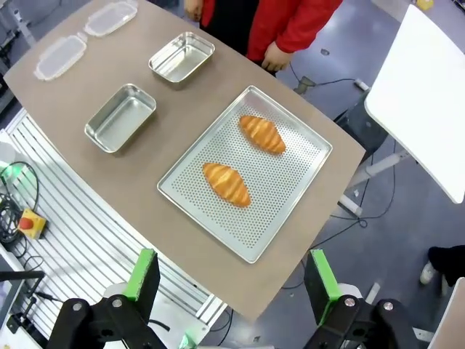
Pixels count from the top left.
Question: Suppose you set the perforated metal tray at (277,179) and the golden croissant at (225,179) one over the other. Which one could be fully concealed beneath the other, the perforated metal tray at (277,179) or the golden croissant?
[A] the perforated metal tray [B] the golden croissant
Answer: [B]

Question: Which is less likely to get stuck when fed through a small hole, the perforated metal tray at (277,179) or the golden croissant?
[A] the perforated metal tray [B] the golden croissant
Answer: [B]

